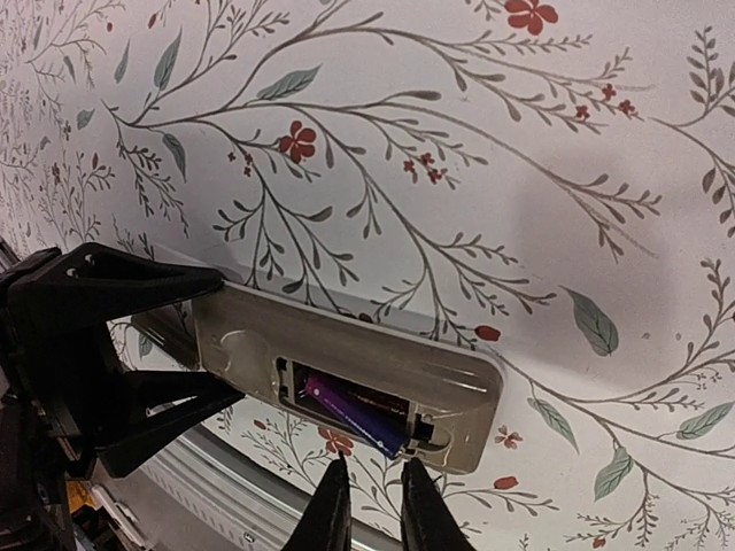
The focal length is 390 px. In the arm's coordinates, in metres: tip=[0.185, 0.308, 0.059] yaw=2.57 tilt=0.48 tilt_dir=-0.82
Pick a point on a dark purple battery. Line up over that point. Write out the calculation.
Dark purple battery: at (358, 416)
Spot straight below the gripper: (418, 406)
Gap right in the image ≈ -0.020 m
Gap up in the image ≈ -0.008 m
Image right, in the arm's axes = (cos(yaw), sin(yaw)) = (cos(2.57), sin(2.57)) = (-0.841, 0.541)
Image up, in the arm's axes = (-sin(yaw), cos(yaw)) = (-0.541, -0.841)
Move = gap right × image right + gap up × image up = -0.020 × (-0.841, 0.541) + (-0.008) × (-0.541, -0.841) = (0.021, -0.004) m
New position = tip + move = (0.185, 0.308) + (0.021, -0.004) = (0.206, 0.304) m
Distance to move = √(0.021² + (-0.004)²) = 0.021 m
Lined up before moving (within 0.02 m)? 0.021 ≥ 0.02, so no
